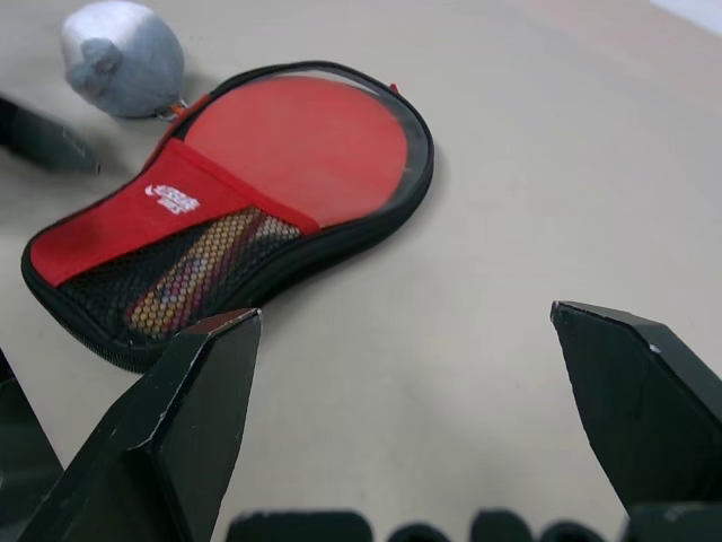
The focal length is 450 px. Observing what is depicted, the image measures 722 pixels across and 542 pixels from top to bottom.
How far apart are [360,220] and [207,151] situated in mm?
108

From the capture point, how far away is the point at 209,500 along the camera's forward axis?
0.071 meters

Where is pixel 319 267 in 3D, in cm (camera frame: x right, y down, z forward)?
(-2.0, -0.2, 25.5)

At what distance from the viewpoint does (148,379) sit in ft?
0.220

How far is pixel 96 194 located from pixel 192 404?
0.255m

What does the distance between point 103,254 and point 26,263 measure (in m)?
0.036

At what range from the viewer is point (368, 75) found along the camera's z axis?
1.192 feet

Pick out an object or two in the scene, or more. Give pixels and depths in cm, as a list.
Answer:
- red logo panel (135, 219): 23.9 cm

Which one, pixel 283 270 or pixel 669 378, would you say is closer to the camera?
pixel 669 378

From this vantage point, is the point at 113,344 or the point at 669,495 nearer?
the point at 669,495

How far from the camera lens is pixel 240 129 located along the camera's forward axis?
0.297 metres

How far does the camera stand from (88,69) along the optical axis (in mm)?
278

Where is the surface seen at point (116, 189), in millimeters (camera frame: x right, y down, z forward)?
(-149, -51, 277)

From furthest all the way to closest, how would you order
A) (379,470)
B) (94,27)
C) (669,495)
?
(94,27) > (379,470) > (669,495)

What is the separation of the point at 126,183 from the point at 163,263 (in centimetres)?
6.2

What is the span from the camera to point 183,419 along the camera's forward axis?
6.3cm

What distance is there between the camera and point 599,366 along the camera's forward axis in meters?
0.084

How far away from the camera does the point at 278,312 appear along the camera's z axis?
24.1 cm
